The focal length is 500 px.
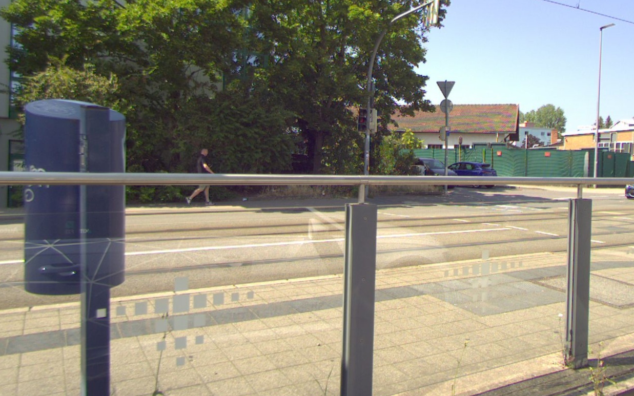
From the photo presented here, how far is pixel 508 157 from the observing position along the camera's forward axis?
31.0 m

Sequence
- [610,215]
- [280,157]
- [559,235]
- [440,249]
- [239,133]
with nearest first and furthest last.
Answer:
[559,235]
[440,249]
[610,215]
[239,133]
[280,157]

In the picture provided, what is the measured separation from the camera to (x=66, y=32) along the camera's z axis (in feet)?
56.0

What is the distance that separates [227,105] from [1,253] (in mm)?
10555

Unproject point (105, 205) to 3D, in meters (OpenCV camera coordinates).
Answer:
(-0.80, 0.02, 1.95)

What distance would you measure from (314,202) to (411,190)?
5986mm

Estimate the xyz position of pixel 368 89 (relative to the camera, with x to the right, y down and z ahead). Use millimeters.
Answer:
(1865, -3786, 18018)

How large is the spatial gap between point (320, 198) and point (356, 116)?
349cm

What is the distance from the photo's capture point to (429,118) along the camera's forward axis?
50617 mm

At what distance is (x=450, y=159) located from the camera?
35.1 m

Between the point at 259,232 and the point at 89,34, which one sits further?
the point at 89,34

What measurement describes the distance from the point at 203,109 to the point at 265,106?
2.06 meters

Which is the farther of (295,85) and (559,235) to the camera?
(295,85)

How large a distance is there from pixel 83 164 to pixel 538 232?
29.7 ft

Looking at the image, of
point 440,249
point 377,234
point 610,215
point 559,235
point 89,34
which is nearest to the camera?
point 559,235

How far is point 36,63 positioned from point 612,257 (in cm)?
1572

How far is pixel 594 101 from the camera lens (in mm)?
29007

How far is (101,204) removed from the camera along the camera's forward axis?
1935mm

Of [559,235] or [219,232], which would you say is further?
[219,232]

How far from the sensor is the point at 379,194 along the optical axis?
18.4 meters

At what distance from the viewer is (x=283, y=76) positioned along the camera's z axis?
55.1ft

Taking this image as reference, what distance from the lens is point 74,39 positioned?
1665 centimetres

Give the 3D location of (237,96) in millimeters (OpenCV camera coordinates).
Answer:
(-2594, -3177, 16395)
